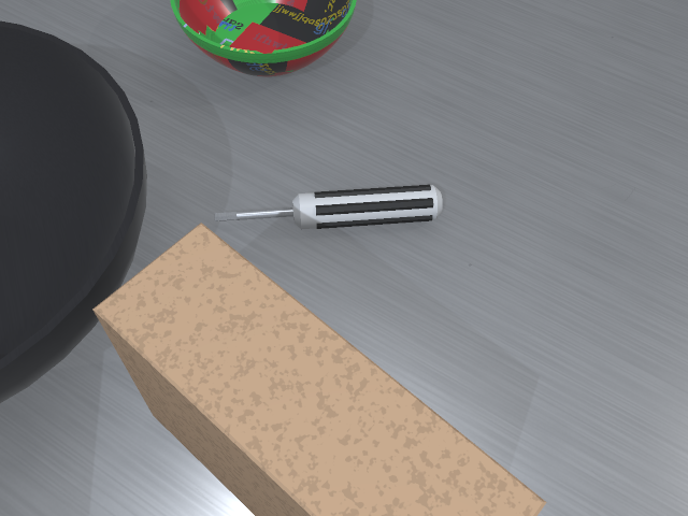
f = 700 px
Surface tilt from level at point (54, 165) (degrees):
43
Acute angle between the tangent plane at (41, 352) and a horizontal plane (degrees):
83
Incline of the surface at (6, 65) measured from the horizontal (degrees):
71
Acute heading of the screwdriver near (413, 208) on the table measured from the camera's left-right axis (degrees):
6
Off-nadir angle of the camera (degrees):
33
